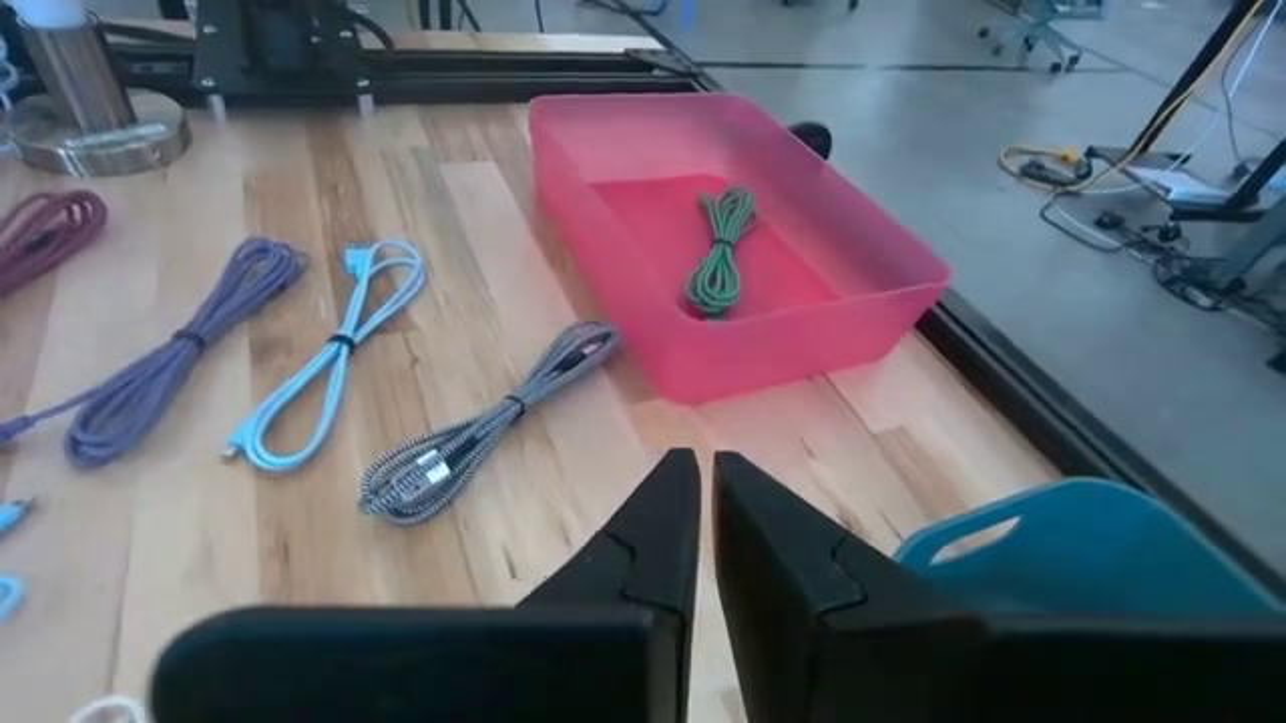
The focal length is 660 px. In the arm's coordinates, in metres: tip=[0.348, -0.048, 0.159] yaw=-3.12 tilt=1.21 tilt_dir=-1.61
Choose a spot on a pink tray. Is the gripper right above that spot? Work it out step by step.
Pink tray: pixel (635, 151)
Where the gripper would land: below the image
Offset right in the image ≈ 0.000 m
Offset up in the image ≈ 0.430 m
Image right, in the arm's axes = (cos(yaw), sin(yaw)) = (cos(-3.12), sin(-3.12)) = (-1.000, -0.022)
Image up, in the arm's axes = (-sin(yaw), cos(yaw)) = (0.022, -1.000)
Move = offset right × image right + offset up × image up = 0.000 × (-1.000, -0.022) + 0.430 × (0.022, -1.000) = (0.009, -0.430) m
Target = tip + move = (0.348, -0.048) + (0.009, -0.430) = (0.357, -0.478) m
Length of the move = √(0.009² + (-0.430)²) = 0.430 m
Lined up (within 0.02 m)? 0.430 ≥ 0.02, so no
